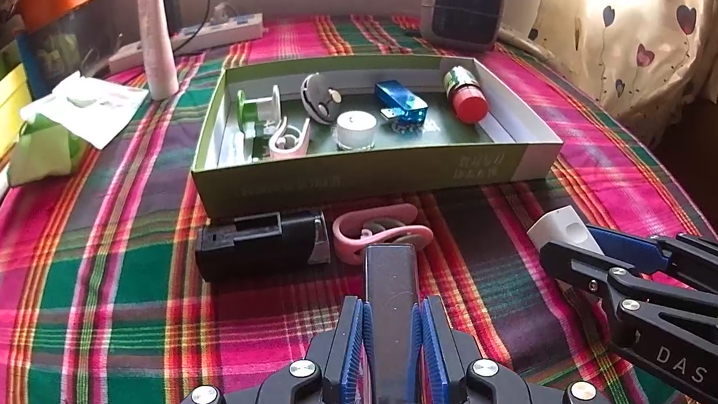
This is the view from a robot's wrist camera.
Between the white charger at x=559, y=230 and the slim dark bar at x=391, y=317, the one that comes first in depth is the slim dark bar.
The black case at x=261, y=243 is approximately 27 mm in width.
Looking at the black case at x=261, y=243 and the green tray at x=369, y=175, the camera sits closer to the black case.
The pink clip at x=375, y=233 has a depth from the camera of 163 mm.
